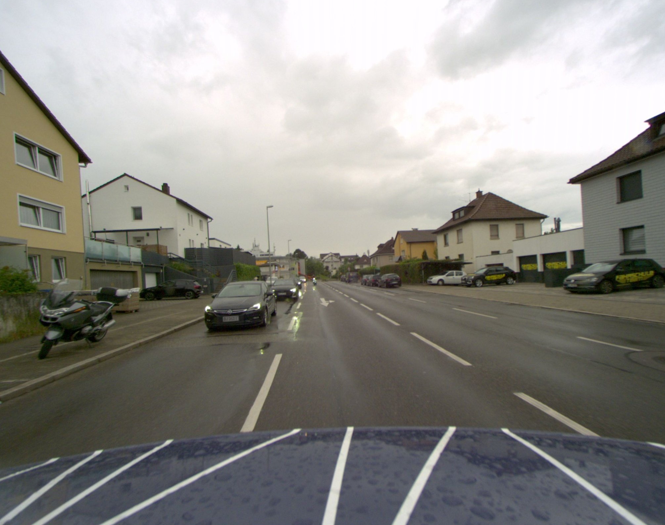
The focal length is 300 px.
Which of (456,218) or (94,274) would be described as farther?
(456,218)

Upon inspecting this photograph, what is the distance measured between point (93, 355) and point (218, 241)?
50.2 m

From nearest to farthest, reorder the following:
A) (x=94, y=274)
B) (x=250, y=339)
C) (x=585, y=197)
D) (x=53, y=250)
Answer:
1. (x=250, y=339)
2. (x=53, y=250)
3. (x=585, y=197)
4. (x=94, y=274)

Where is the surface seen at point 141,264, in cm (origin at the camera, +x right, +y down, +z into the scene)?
(-1450, 27, 2412)

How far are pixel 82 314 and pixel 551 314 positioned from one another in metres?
13.2

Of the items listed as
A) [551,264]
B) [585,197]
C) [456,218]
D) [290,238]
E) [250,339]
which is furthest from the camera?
[290,238]

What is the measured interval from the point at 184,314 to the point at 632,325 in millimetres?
16285

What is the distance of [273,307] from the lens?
11494 mm

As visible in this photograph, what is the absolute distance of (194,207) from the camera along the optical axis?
34047 millimetres

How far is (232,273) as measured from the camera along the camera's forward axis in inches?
1309

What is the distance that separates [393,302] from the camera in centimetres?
1666

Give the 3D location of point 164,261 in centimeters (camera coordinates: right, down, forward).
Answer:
(-1512, 1, 2851)

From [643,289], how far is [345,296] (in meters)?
16.2

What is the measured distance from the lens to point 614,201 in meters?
15.9

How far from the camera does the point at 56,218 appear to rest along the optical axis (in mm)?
17013

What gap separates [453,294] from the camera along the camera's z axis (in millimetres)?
19618

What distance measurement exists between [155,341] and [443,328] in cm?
797

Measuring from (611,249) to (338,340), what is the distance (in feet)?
59.3

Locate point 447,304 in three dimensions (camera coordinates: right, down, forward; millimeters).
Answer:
(5845, 2112, 14725)

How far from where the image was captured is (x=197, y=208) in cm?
3488

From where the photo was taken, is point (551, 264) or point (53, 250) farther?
point (551, 264)

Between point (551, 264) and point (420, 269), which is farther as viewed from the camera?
point (420, 269)

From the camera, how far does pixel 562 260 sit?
20.3m
